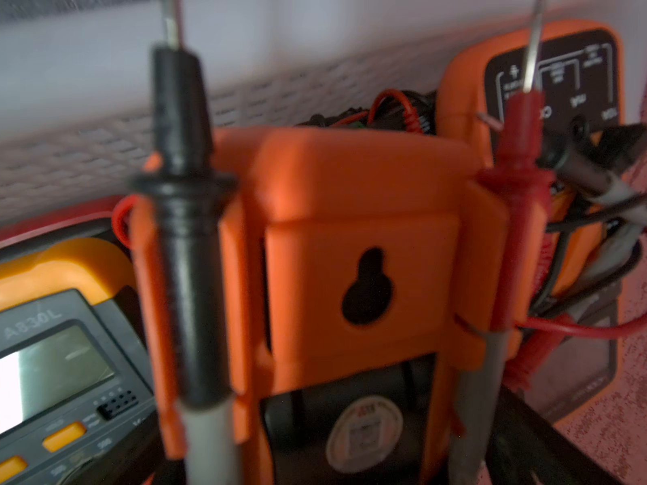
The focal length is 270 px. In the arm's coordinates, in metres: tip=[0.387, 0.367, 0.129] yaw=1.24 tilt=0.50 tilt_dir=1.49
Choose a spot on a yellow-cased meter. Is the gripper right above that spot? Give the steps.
Yellow-cased meter: pixel (39, 357)
Where the gripper would land: (341, 392)
Offset right in the image ≈ -0.087 m
Offset up in the image ≈ 0.018 m
Image right, in the arm's axes = (cos(yaw), sin(yaw)) = (cos(1.24), sin(1.24)) = (0.325, 0.946)
Image up, in the arm's axes = (-sin(yaw), cos(yaw)) = (-0.946, 0.325)
Move = offset right * image right + offset up * image up = -0.087 * (0.325, 0.946) + 0.018 * (-0.946, 0.325) = (-0.045, -0.076) m
Target = tip + move = (0.387, 0.367) + (-0.045, -0.076) = (0.342, 0.291) m
Distance to move = sqrt((-0.045)^2 + (-0.076)^2) = 0.088 m
Lined up (within 0.02 m)? 0.088 >= 0.02, so no
